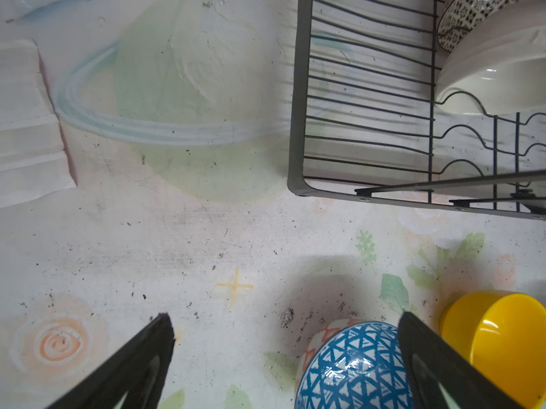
- moving the gripper right: does that increase its distance from the yellow bowl located at (x=496, y=326)?
= No.
- is the cream bowl located at (x=537, y=56) right of your jaws?
= Yes.
- On the screen, which way vertically is the cream bowl located at (x=537, y=56) from the yellow bowl located at (x=496, y=326)? Up or down?
= up
- Depth check: is the cream bowl located at (x=537, y=56) closer to or farther from the camera than the yellow bowl located at (x=496, y=326) is? Answer closer or farther.
= closer
